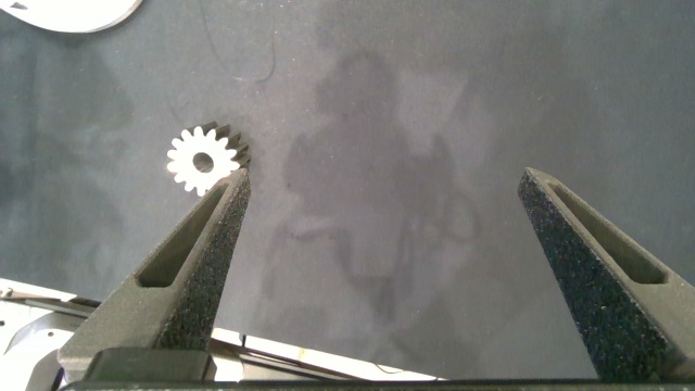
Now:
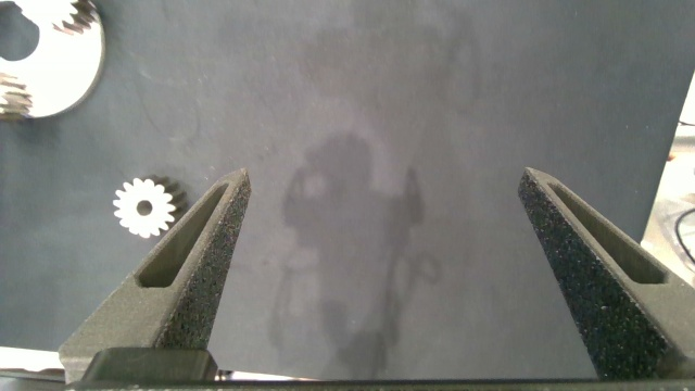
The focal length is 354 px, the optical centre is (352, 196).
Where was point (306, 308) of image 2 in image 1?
[370, 291]
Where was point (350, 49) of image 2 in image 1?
out of view
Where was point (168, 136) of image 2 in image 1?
[235, 74]
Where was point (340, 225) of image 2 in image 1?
[425, 206]
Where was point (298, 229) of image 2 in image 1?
[375, 205]
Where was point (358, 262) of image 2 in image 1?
[438, 249]
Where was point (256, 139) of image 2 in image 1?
[342, 91]
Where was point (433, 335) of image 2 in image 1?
[503, 334]
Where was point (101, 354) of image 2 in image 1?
on the gripper
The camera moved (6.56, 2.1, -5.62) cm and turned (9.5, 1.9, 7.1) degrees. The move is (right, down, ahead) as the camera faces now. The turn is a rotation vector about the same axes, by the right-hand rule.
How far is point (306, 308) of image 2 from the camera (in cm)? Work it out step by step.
Same point in image 1: (370, 291)
Lens distortion: small
Without the rotation = (370, 291) rotated by (-9.5, -1.9, -7.1) degrees = (375, 355)
Disparity in x = 375 - 306 = 69 px
Pixels from centre = 375 - 352 = 23 px
Depth = (focal length · move right - pixels from centre · move ahead) / disparity = (354 · 6.56 - 23 · (-5.62)) / 69 = (2322.24 - (-129.26)) / 69 = 2451.5 / 69 = 35.5 cm
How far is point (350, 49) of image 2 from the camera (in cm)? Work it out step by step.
Same point in image 1: out of view, so can't triangulate
Estimated depth ≈ 31.6 cm
